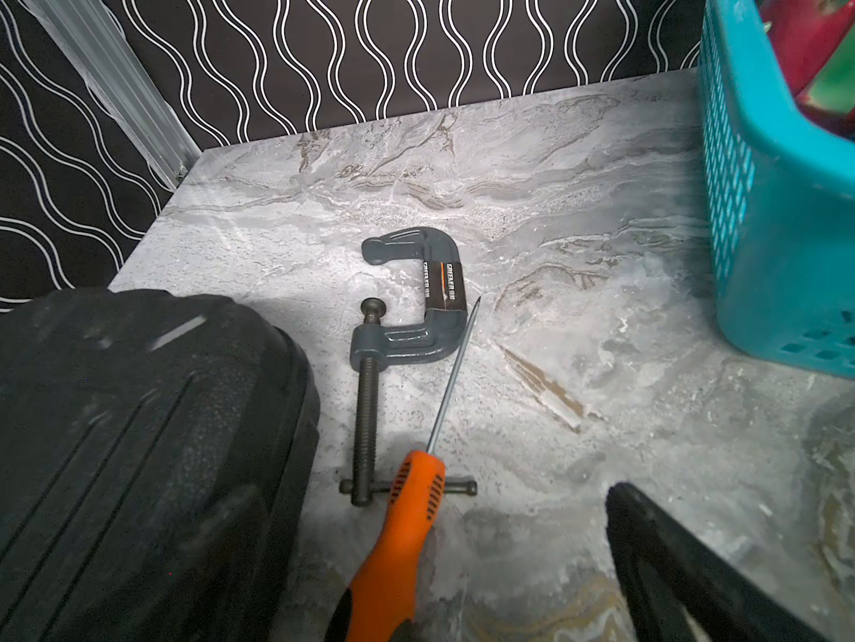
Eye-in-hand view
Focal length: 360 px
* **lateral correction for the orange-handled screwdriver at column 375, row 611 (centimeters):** left: 1.8
